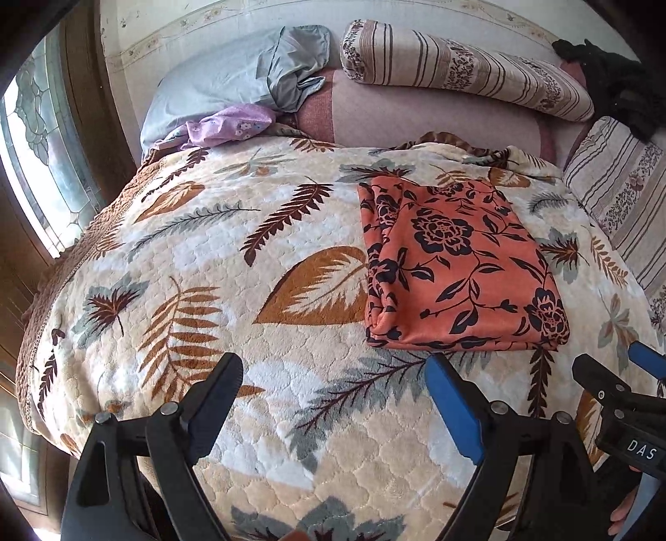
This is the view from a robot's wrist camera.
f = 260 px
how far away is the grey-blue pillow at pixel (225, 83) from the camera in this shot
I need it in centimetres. Roughly 49.4 centimetres
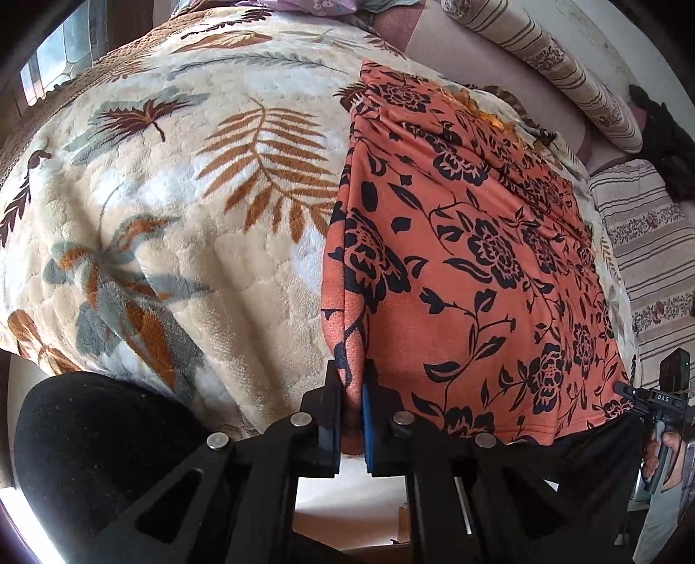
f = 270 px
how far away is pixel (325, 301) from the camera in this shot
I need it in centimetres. Roughly 12.3 centimetres
